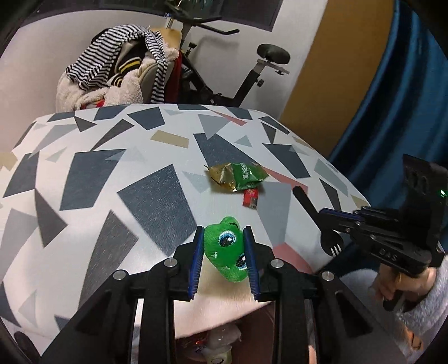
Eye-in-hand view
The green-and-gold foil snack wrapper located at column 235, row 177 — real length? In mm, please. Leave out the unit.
89

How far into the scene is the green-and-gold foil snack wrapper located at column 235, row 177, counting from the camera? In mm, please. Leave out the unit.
287

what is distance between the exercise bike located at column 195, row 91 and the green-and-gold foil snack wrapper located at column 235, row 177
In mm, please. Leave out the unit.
981

